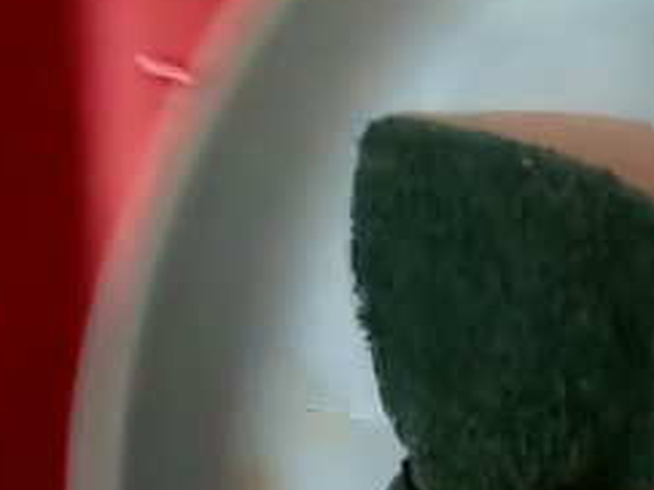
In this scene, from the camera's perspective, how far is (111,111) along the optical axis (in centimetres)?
11.3

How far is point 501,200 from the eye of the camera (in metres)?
0.077

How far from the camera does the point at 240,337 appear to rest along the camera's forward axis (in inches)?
4.29

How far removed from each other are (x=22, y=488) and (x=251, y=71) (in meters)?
0.056

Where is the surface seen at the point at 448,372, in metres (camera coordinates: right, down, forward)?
(0.011, 0.012, 0.079)

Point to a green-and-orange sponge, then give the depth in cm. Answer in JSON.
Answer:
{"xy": [563, 329], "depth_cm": 7.7}

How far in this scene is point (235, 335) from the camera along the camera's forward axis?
0.358 ft

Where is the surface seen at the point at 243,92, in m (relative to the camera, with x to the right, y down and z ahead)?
(-0.009, -0.018, 0.104)

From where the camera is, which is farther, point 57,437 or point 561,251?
point 57,437

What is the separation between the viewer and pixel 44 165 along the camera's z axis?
110 mm

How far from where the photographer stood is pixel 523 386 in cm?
7.7

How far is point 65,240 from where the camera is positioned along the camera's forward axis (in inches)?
4.44

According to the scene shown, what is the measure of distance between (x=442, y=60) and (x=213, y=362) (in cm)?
4.5

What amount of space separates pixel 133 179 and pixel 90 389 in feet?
0.085

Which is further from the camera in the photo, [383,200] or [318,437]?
[318,437]

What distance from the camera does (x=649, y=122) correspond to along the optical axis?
3.78 inches

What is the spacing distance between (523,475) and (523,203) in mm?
24
